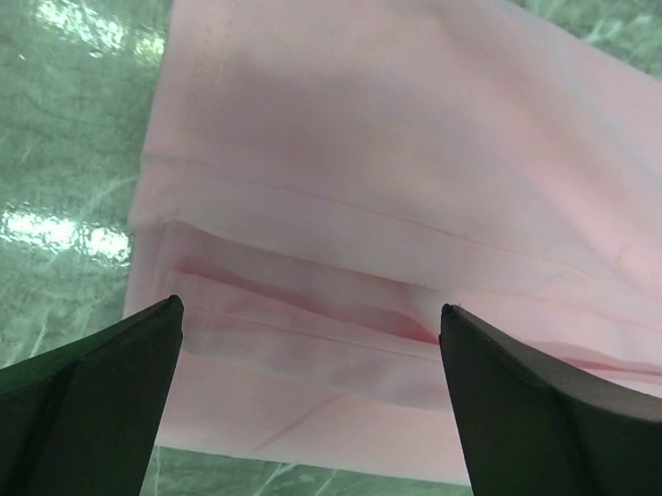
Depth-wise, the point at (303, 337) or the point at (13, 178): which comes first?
the point at (13, 178)
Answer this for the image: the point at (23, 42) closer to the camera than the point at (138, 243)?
yes
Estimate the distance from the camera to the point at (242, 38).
about 163 mm
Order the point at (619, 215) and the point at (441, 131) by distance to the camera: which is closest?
the point at (441, 131)
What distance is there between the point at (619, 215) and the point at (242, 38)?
about 196 mm
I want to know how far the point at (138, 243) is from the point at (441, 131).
about 131 mm
